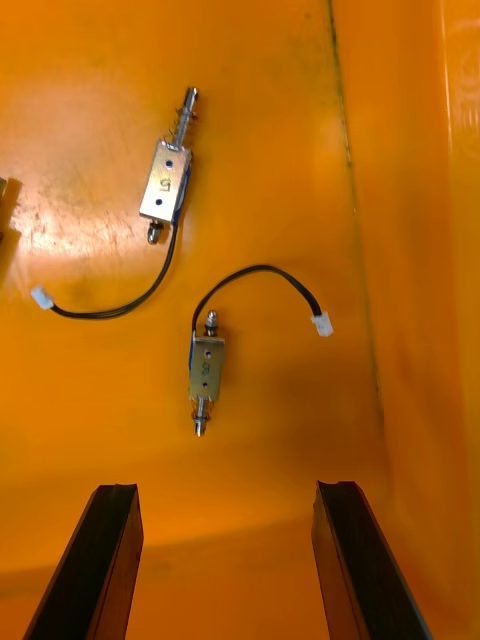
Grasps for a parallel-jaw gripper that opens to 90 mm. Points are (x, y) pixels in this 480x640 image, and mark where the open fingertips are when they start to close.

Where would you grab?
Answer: [[166, 99], [215, 118]]

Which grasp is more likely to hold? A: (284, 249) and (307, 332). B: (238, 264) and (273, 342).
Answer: A

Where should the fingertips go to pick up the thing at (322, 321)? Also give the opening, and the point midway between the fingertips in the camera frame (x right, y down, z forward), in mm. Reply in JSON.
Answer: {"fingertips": [[265, 311], [316, 262]], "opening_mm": 30, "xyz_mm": [26, -10, 169]}

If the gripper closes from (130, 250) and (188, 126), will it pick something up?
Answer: Yes

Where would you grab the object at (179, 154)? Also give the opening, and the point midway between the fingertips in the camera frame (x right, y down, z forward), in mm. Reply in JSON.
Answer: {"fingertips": [[126, 236], [191, 262]], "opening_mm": 30, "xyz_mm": [-31, -26, 169]}

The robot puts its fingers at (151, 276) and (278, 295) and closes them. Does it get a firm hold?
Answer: No

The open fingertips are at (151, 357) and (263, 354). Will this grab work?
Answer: Yes

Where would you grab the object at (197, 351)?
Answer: [[166, 359], [247, 361]]

